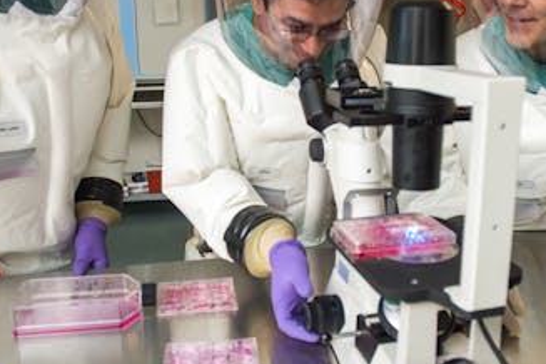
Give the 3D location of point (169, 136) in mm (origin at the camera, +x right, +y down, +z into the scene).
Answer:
(-199, -92, 1103)

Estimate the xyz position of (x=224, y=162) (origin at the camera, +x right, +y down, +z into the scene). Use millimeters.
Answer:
(-91, -40, 1098)

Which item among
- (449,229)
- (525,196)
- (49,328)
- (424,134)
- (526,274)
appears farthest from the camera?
(525,196)

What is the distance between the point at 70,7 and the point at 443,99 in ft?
2.46

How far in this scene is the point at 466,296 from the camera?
20.3 inches

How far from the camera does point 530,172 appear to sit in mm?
1177

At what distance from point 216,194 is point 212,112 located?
16 cm

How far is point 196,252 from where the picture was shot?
1.27m

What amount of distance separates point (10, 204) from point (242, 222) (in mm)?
430

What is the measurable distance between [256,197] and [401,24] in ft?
1.81

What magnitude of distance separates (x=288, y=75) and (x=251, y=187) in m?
0.22

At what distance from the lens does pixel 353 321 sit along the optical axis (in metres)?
0.69

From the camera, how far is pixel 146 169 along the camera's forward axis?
3296mm

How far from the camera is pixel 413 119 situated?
1.68 ft

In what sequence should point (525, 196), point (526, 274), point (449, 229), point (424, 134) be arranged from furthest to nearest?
point (525, 196) > point (526, 274) > point (449, 229) > point (424, 134)

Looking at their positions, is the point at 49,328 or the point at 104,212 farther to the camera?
the point at 104,212

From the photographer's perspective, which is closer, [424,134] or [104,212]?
[424,134]

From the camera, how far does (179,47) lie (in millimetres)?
1146

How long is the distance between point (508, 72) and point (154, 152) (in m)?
2.44

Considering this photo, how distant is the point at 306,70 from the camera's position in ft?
2.08

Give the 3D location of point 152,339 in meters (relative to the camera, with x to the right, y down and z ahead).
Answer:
(-0.17, 0.22, 0.82)

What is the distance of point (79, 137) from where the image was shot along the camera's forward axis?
1.12 meters

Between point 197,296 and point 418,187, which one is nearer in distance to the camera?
point 418,187
